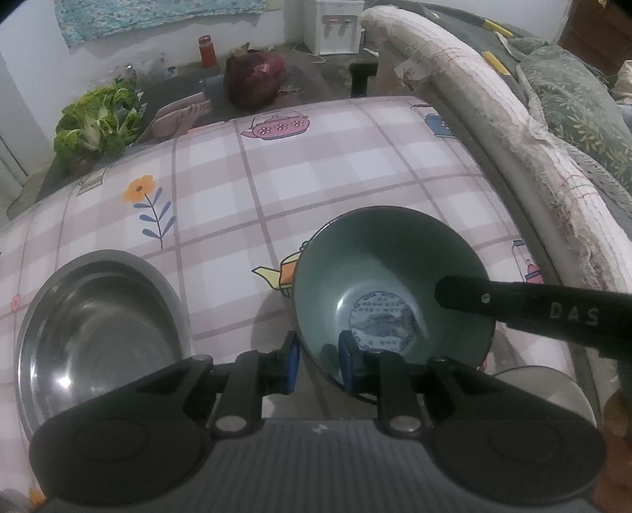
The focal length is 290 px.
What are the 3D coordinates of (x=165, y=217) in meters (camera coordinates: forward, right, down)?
(0.235, -0.136, -0.046)

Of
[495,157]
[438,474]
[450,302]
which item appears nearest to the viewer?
[438,474]

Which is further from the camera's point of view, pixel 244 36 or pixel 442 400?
pixel 244 36

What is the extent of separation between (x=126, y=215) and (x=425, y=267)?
0.264 m

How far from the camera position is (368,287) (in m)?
0.188

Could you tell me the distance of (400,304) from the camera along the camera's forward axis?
185 mm

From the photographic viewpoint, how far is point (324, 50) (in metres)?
1.330

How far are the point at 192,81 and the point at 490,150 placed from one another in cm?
52.8

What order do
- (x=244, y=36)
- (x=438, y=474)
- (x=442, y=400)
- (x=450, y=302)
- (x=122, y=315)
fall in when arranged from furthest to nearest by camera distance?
(x=244, y=36)
(x=122, y=315)
(x=450, y=302)
(x=442, y=400)
(x=438, y=474)

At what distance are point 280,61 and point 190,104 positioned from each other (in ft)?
0.566

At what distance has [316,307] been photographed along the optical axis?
0.543 ft

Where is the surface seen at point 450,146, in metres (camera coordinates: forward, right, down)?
(0.288, 0.149, -0.137)

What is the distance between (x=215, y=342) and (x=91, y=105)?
43.1 cm

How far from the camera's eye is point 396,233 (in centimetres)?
17.9

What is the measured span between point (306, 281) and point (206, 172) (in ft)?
0.570

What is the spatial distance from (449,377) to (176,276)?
0.658ft

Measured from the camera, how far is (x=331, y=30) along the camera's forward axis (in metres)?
1.208

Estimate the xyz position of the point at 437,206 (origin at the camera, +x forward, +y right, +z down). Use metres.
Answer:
(0.244, 0.107, -0.056)

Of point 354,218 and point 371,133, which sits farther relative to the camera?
point 371,133

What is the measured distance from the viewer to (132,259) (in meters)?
0.162

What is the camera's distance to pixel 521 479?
34 millimetres

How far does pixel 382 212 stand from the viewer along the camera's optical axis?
0.564ft

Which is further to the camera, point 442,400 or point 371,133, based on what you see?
point 371,133
